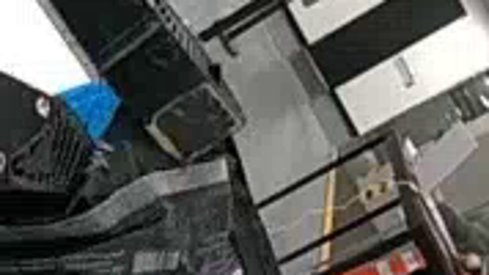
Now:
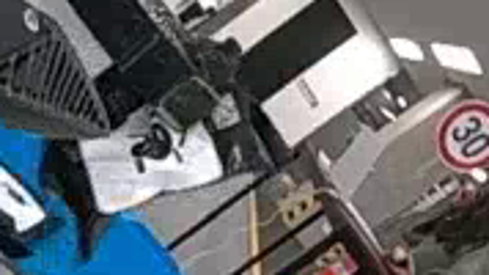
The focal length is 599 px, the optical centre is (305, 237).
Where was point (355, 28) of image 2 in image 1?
[465, 10]
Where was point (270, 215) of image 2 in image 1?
[347, 197]
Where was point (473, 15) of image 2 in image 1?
out of view
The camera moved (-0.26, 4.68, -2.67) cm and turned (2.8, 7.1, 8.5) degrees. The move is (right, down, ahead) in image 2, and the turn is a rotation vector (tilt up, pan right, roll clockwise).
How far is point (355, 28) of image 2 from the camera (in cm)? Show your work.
Match in image 1: (465, 10)
Lens distortion: small
Corrected for the turn = (465, 10) rotated by (-2.8, -7.1, -8.5) degrees = (354, 32)
Shift in y = 32 - 28 = 4 px, too small to triangulate
Depth ≈ 628.6 cm
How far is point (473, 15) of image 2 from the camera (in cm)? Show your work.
Match in image 1: out of view, so can't triangulate
Depth ≈ 452.3 cm
